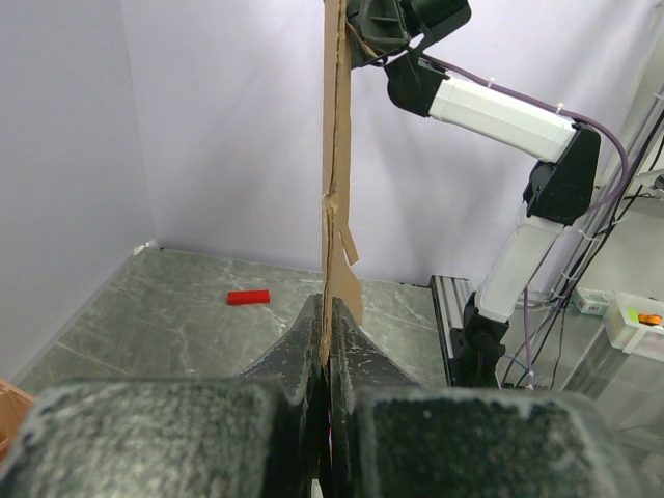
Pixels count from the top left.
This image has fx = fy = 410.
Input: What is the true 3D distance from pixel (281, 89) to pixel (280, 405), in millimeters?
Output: 850
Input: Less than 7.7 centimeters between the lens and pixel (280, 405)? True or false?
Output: True.
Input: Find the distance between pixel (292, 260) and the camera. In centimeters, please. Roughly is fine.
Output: 102
